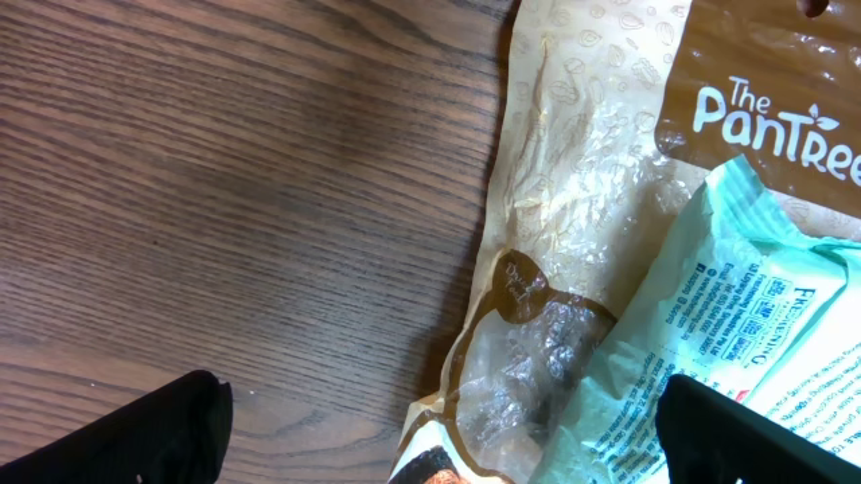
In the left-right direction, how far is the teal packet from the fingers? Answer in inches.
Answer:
right by 2.6
